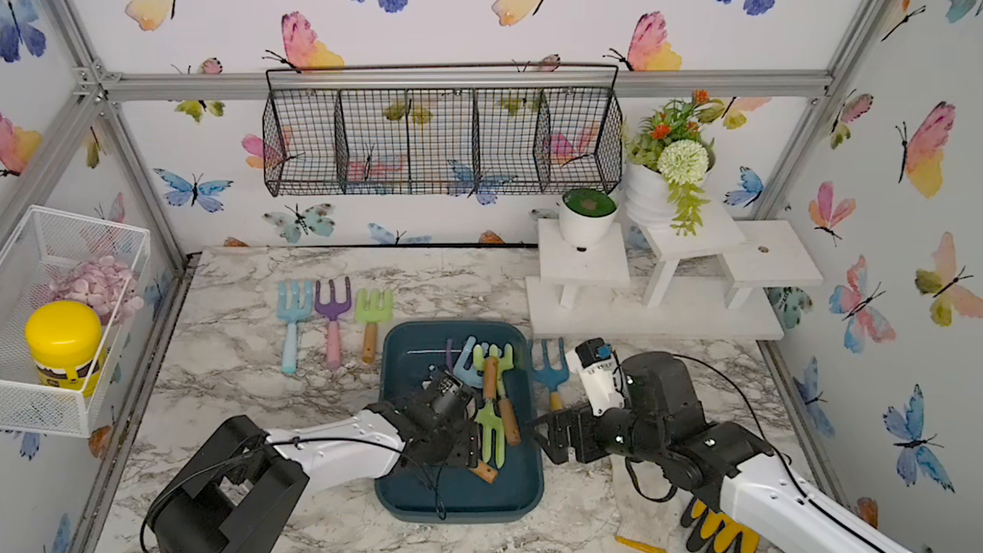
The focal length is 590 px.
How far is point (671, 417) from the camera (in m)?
0.622
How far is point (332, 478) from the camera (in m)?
0.572
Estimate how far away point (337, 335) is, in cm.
110.3
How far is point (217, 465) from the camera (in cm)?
48.4
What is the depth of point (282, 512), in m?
0.484
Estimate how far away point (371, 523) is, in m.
0.887
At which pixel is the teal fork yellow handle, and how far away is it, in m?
(549, 374), 1.059 m
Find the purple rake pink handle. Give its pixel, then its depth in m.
(333, 332), 1.102 m
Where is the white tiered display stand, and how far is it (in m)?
(696, 301), 1.132 m
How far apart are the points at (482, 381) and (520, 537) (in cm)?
26.6
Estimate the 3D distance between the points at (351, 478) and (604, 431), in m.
0.314
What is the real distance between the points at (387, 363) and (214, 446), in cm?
49.3
